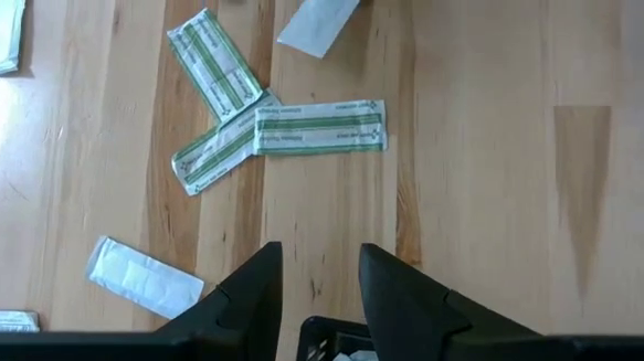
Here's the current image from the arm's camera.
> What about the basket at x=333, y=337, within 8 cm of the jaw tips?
no
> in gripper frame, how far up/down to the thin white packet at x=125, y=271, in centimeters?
down: 7.7
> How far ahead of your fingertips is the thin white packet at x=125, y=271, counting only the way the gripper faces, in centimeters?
12.4
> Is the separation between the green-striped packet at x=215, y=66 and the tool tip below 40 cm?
yes
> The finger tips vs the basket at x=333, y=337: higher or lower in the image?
higher
